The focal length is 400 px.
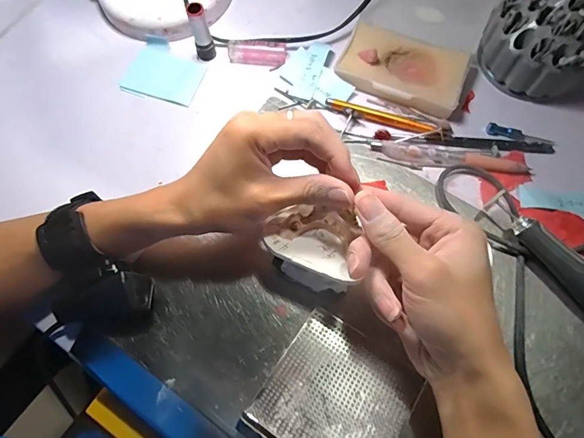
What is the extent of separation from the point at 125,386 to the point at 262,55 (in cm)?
33.4

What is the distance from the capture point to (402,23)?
0.42 metres

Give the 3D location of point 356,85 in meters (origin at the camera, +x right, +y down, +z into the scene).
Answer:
(0.063, -0.130, 0.394)

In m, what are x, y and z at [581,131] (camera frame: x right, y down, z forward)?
(0.269, -0.081, 0.383)

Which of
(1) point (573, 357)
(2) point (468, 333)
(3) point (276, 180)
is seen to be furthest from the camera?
(1) point (573, 357)

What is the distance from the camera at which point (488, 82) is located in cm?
40.4

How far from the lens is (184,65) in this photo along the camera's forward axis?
417mm

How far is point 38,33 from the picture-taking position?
0.44m

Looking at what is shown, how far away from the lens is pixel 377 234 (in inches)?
9.72

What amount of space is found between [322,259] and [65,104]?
32.2cm

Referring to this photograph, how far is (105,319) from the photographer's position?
0.33 meters

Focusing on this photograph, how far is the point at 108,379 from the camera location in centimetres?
33.1

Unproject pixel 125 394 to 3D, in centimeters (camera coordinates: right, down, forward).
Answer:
(-13.6, 14.3, 32.5)

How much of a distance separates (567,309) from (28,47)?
579 mm

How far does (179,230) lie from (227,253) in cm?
9.1

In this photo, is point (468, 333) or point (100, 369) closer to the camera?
point (468, 333)

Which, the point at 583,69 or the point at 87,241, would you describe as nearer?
the point at 87,241

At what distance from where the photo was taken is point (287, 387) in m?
0.28

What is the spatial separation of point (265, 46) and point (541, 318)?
348mm

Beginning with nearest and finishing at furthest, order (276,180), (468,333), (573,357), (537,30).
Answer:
(468,333)
(276,180)
(573,357)
(537,30)

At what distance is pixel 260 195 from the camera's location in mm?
263

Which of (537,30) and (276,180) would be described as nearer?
(276,180)

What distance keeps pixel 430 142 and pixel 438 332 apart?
0.20 metres
